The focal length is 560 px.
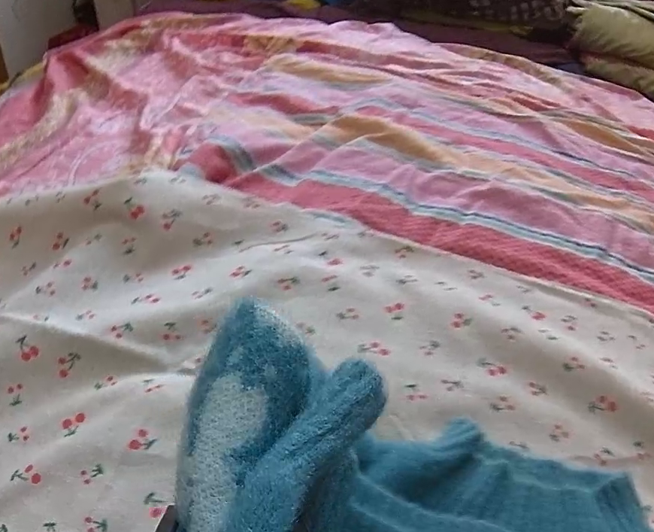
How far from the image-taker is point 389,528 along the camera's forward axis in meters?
0.219

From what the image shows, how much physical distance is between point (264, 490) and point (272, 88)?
0.652m

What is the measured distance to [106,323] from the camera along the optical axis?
1.103 feet

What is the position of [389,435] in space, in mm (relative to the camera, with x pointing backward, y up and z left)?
(-303, -93, -36)

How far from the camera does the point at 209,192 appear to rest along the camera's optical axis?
444mm

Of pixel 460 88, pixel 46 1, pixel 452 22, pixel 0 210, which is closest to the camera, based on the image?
pixel 0 210

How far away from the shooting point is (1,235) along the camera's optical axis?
0.413 metres

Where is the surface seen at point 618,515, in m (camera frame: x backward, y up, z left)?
(-0.254, -0.123, -0.164)

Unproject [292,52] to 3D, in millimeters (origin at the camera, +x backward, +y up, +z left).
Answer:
(-851, 342, 44)

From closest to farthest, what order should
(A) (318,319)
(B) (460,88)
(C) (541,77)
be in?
(A) (318,319), (B) (460,88), (C) (541,77)

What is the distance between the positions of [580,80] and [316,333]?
0.820m

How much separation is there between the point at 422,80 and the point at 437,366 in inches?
21.17

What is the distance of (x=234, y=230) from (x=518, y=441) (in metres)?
0.257

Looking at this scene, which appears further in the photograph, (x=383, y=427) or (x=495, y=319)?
(x=495, y=319)

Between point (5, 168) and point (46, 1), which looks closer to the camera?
point (5, 168)

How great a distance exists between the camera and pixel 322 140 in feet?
1.884

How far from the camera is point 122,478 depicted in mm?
261

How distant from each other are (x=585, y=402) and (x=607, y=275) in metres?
0.152

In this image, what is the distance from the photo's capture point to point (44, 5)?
5.938 ft

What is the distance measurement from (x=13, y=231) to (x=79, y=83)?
44.5cm

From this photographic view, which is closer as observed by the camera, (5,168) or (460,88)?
(5,168)

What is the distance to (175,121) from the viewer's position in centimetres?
60.6

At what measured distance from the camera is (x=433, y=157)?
55.9 cm
